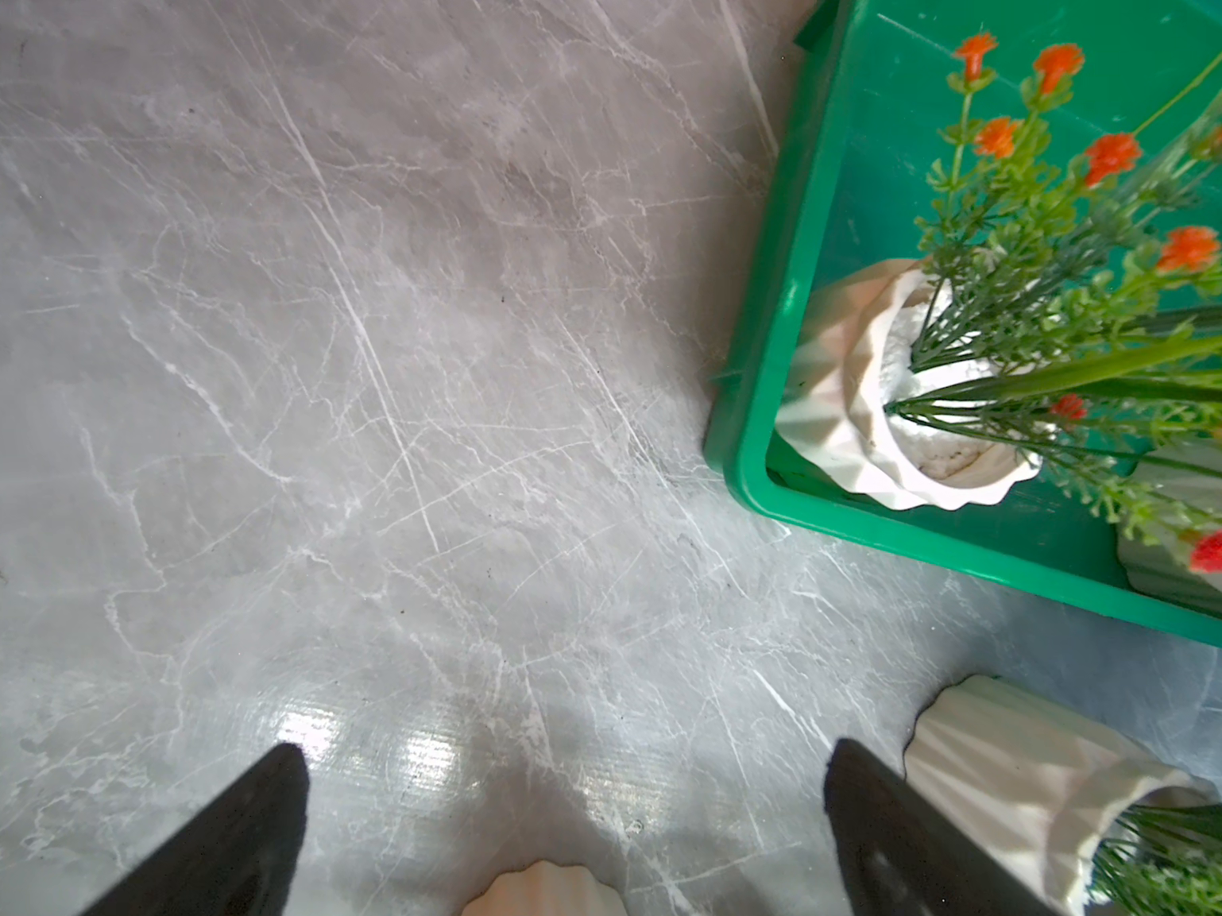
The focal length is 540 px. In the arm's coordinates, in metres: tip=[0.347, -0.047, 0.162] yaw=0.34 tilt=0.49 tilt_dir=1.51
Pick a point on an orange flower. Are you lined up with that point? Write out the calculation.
Orange flower: pixel (1192, 249)
Going straight down, the gripper lands at: (504, 583)
Error right in the picture ≈ 0.128 m
Error up in the picture ≈ 0.092 m
Picture right, in the arm's axes = (cos(yaw), sin(yaw)) = (cos(0.34), sin(0.34)) = (0.943, 0.333)
Picture up, in the arm's axes = (-sin(yaw), cos(yaw)) = (-0.333, 0.943)
Move = error right * picture right + error up * picture up = 0.128 * (0.943, 0.333) + 0.092 * (-0.333, 0.943) = (0.090, 0.129) m
Goal = tip + move = (0.347, -0.047) + (0.090, 0.129) = (0.437, 0.082) m
Distance to move = sqrt(0.090^2 + 0.129^2) = 0.157 m
Lined up (within 0.02 m)? 0.157 >= 0.02, so no
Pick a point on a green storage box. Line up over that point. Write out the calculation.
Green storage box: pixel (875, 104)
Going straight down, the gripper lands at: (504, 583)
Error right in the picture ≈ 0.180 m
Error up in the picture ≈ 0.212 m
Picture right, in the arm's axes = (cos(yaw), sin(yaw)) = (cos(0.34), sin(0.34)) = (0.943, 0.333)
Picture up, in the arm's axes = (-sin(yaw), cos(yaw)) = (-0.333, 0.943)
Move = error right * picture right + error up * picture up = 0.180 * (0.943, 0.333) + 0.212 * (-0.333, 0.943) = (0.099, 0.260) m
Goal = tip + move = (0.347, -0.047) + (0.099, 0.260) = (0.446, 0.213) m
Distance to move = sqrt(0.099^2 + 0.260^2) = 0.278 m
Lined up before moving (within 0.02 m)? 0.278 >= 0.02, so no
